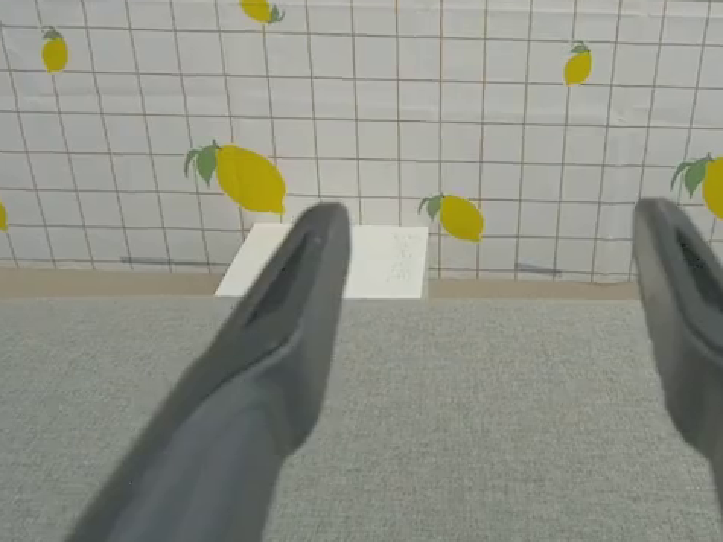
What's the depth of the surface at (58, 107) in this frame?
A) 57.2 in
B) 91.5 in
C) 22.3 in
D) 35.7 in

D)

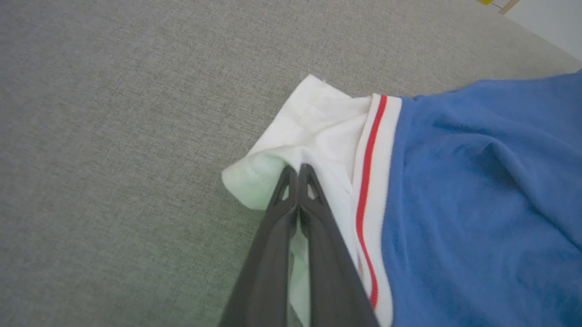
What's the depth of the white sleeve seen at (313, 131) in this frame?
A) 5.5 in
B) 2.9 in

A)

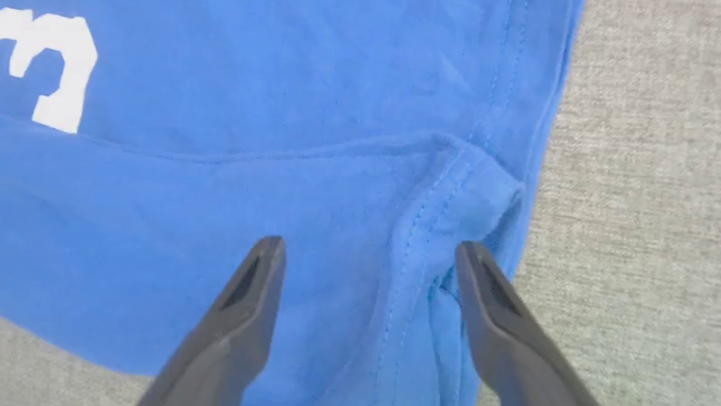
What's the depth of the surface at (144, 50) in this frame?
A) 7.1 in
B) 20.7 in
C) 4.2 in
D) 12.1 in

A)

